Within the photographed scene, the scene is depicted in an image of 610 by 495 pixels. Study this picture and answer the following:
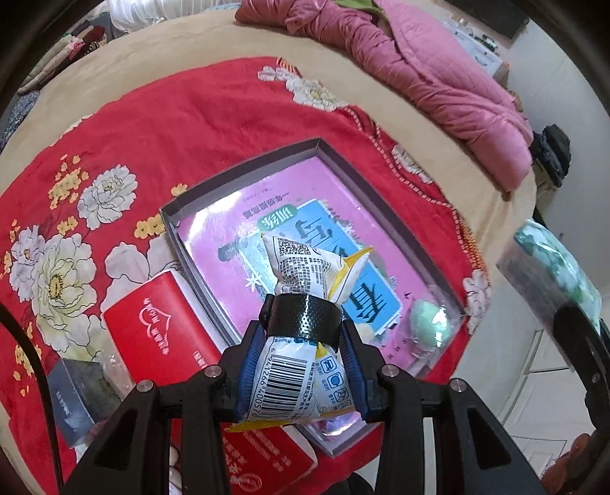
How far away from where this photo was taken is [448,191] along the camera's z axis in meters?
0.350

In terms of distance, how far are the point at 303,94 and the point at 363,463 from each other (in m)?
0.574

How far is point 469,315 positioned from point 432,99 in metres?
0.496

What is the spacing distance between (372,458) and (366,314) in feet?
0.611

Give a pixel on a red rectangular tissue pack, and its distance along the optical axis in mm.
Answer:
(160, 324), 131 mm

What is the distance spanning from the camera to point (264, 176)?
0.275 meters

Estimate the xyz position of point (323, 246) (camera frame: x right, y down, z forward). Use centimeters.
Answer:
(2.3, -2.2, 26.1)

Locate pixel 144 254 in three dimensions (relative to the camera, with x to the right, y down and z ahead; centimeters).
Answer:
(-17.7, -1.4, 21.8)

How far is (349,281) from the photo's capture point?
116 mm

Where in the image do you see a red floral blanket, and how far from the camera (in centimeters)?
(183, 114), 29.6 centimeters

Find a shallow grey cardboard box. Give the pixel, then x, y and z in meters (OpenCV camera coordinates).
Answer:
[244,168], at (-0.069, -0.116, 0.254)

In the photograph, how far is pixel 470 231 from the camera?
30.3cm

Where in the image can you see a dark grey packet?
[76,396]

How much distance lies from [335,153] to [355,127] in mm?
107

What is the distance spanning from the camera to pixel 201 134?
289 mm

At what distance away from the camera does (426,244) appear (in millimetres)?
280

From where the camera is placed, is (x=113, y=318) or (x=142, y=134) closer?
(x=113, y=318)

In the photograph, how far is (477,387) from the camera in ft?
2.362

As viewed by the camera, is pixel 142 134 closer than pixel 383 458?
No

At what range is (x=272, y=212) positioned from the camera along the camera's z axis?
0.863 ft

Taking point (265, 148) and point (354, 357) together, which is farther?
point (265, 148)
